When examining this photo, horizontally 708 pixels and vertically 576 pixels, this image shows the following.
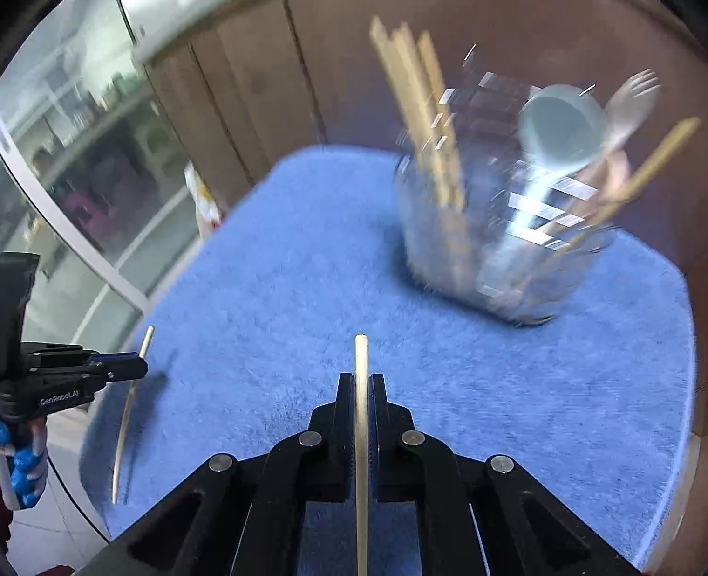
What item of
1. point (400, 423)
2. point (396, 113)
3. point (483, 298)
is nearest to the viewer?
point (400, 423)

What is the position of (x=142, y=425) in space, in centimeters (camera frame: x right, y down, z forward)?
(-20.0, 12.3, 19.2)

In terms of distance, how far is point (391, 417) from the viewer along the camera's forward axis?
0.303 ft

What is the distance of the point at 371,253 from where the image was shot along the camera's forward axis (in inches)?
9.95

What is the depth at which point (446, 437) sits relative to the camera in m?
0.16

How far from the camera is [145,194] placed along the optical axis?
2.534ft

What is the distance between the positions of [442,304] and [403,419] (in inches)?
5.30

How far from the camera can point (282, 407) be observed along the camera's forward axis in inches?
7.36

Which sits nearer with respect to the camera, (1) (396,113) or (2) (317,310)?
(2) (317,310)

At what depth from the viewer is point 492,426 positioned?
15.4 cm

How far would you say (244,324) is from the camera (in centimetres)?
23.4

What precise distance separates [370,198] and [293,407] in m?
0.22

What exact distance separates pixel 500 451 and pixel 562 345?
9.3cm

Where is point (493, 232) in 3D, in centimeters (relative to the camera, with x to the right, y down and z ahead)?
(8.1, -3.3, 15.1)

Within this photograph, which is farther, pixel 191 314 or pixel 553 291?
pixel 191 314

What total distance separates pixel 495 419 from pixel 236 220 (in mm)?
333

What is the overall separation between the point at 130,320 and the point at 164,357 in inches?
35.93

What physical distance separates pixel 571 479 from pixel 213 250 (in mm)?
395

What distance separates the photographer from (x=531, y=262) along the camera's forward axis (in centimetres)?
14.7

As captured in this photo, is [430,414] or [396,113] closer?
[430,414]

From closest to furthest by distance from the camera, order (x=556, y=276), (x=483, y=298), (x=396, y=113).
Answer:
1. (x=556, y=276)
2. (x=483, y=298)
3. (x=396, y=113)

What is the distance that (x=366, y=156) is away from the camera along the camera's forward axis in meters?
0.35

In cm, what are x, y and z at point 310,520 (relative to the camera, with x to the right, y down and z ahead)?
(-2.9, 14.7, 13.8)
